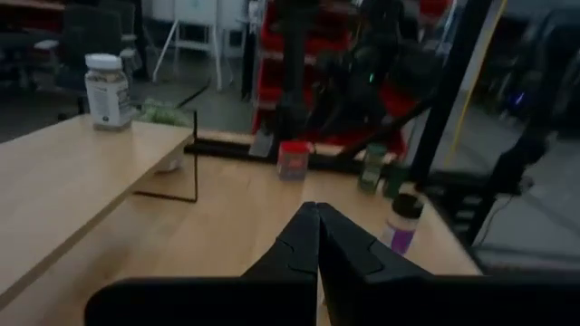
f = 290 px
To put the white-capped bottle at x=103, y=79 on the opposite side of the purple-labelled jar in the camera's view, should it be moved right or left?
right
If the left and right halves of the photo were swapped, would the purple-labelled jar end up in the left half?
yes
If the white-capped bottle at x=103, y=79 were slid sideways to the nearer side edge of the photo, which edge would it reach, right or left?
left
